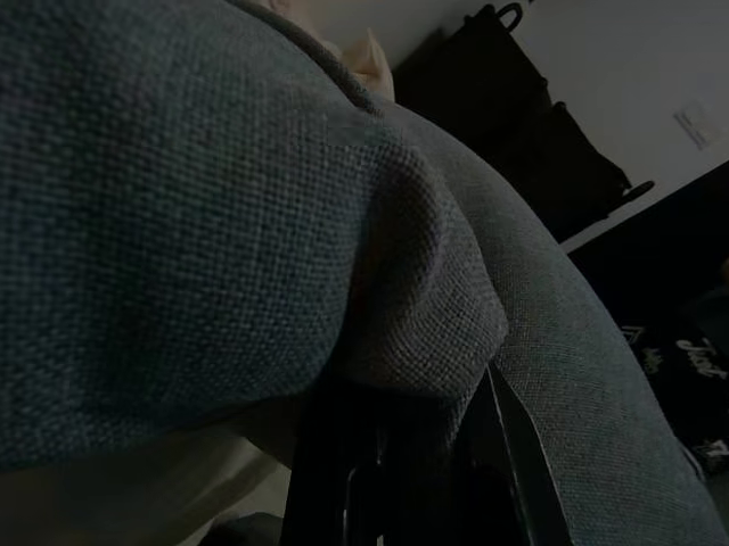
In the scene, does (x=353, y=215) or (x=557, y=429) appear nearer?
(x=353, y=215)

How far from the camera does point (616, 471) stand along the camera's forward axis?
9.8 cm

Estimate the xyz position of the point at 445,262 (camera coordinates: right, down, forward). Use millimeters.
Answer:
(11, -1, 65)

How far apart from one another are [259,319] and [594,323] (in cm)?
9.4

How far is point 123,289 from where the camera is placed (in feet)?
0.171

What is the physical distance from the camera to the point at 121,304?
5.2cm

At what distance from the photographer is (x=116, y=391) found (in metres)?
0.055

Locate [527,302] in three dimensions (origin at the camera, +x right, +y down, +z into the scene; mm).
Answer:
(37, 7, 109)

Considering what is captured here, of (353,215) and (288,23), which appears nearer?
(353,215)

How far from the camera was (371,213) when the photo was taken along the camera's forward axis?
0.062 meters

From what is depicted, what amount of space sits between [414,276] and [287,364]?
20 millimetres

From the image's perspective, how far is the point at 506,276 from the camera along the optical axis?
11.0 cm

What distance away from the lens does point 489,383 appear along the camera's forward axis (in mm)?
74

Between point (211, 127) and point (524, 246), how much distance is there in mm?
89

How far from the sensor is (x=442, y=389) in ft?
0.225

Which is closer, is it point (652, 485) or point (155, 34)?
point (155, 34)

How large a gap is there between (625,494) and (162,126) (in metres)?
0.108

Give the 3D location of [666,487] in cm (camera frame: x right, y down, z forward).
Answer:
(6.9, 5.0, 10.8)

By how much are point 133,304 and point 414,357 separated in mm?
36

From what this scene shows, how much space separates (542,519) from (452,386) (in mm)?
20

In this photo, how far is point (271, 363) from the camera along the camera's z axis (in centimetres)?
6.0
